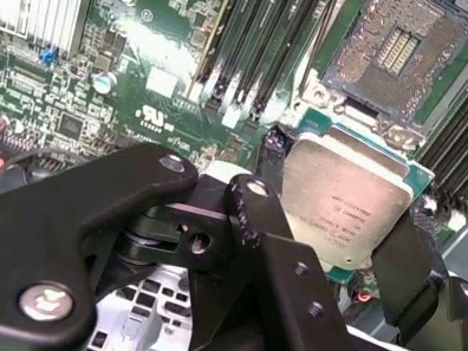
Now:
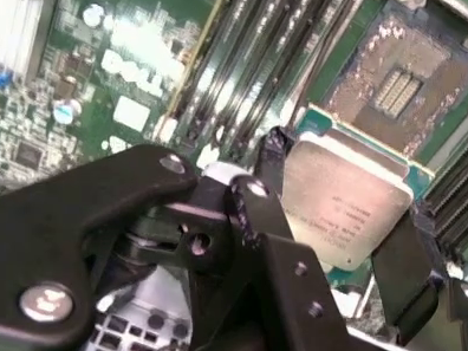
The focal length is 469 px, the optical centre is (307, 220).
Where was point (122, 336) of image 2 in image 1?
[156, 296]
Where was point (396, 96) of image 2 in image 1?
[397, 55]
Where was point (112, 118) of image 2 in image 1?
[145, 88]
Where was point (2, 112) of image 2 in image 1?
[48, 87]
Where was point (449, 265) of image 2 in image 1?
[453, 213]
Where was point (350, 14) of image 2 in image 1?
out of view
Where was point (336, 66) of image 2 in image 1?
[341, 29]
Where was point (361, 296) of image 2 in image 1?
hidden
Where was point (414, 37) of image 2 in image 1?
out of view
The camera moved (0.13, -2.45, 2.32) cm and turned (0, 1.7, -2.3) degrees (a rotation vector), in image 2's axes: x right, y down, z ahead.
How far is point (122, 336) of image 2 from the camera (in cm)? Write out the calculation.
In image 1: (156, 296)
Lens distortion: small
With the camera's turn undone = (156, 296) rotated by (0, -1.7, 2.3) degrees = (138, 290)
Disparity in y = 290 - 336 = -46 px
Pixels from centre = 290 - 220 = 70 px
Depth = (focal length * move down - pixels from centre * move ahead) / disparity = (469 * (-2.45) - 70 * 2.32) / (-46) = (-1149.05 - 162.4) / (-46) = -1311.45 / (-46) = 28.5 cm
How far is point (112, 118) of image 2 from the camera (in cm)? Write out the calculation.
In image 1: (145, 88)
Lens distortion: small
With the camera's turn undone = (145, 88) rotated by (0, -1.7, 2.3) degrees = (135, 80)
Disparity in y = 80 - 118 = -38 px
Pixels from centre = 80 - 220 = -140 px
Depth = (focal length * move down - pixels from centre * move ahead) / disparity = (469 * (-2.45) - (-140) * 2.32) / (-38) = (-1149.05 - (-324.8)) / (-38) = -824.25 / (-38) = 21.7 cm
